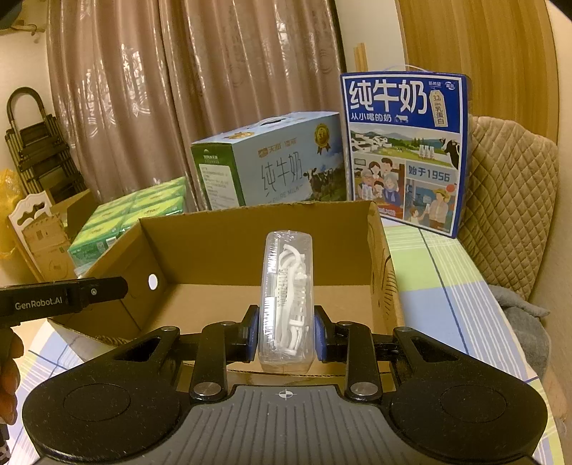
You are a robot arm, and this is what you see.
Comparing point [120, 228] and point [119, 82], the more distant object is point [119, 82].
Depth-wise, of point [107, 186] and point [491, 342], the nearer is point [491, 342].
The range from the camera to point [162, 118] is 124.8 centimetres.
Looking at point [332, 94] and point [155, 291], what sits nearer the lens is point [155, 291].
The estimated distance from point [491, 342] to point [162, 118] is 160.5 centimetres.
